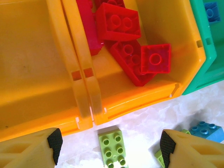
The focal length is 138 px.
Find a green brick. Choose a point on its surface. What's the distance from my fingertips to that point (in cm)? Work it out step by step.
Where the fingertips would meet: at (110, 135), depth: about 9.4 cm
Green brick: at (110, 138), depth: about 18.2 cm
Ahead = object depth - fingertip depth = 18.2 - 9.4 = 8.8 cm
Right of the fingertips: about 0.0 cm
Down from the fingertips: about 3.6 cm
Total distance = sqrt(ahead^2 + right^2 + down^2) = sqrt(8.8^2 + 0.0^2 + 3.6^2) = 9.5 cm
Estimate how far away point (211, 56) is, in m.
0.14
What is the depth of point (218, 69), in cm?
18.4
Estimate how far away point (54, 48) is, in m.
0.17
